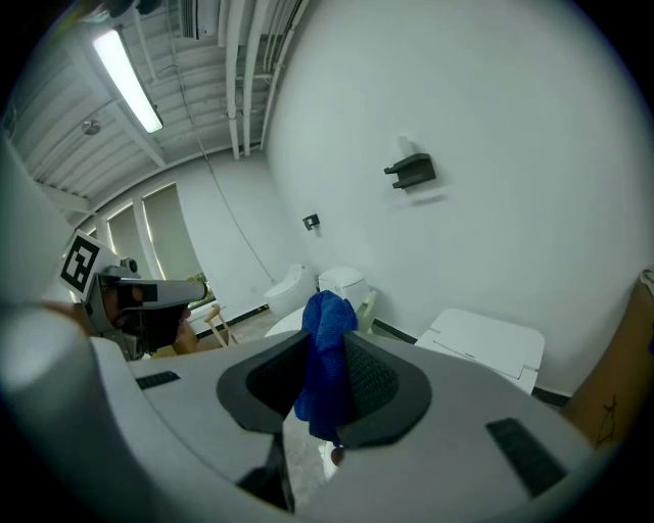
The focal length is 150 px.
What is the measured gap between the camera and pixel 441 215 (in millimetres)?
511

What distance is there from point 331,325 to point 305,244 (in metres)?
2.023

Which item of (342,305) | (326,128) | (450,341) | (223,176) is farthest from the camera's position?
(223,176)

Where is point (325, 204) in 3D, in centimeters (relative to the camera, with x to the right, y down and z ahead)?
(-2.3, -44.7, 123.8)

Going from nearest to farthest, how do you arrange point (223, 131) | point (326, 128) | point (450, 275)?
point (450, 275), point (326, 128), point (223, 131)

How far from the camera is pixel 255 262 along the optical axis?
2.265 metres

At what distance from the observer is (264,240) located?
2.290 m

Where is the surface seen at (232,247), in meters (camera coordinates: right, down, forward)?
(-1.436, -0.168, 2.105)

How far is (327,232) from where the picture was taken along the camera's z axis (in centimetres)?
140.4

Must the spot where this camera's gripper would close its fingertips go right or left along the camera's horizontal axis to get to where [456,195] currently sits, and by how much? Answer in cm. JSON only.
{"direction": "right", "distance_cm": 45.9}

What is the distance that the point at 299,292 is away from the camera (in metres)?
1.777

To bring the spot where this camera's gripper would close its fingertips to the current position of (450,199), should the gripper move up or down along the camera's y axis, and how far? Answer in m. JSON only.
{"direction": "up", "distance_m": 0.269}

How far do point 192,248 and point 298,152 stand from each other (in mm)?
2049

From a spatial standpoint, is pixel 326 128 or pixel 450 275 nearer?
pixel 450 275

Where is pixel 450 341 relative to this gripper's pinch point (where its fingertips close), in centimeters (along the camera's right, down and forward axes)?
(41.1, 22.2, 29.2)

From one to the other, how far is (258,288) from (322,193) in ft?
5.983

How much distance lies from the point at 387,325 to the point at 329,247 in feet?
2.816

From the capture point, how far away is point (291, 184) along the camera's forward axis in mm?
1677

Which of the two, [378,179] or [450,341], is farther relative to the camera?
[378,179]

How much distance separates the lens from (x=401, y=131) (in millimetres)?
483

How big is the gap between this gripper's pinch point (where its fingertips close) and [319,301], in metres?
0.023

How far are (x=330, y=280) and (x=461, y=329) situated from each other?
75.0cm

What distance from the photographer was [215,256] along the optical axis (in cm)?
200.7

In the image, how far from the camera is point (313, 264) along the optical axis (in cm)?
209.2

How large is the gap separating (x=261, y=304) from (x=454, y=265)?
98.77 inches

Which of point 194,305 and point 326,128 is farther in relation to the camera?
point 194,305

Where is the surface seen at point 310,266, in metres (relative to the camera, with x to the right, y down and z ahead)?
(-0.267, 0.107, 2.264)
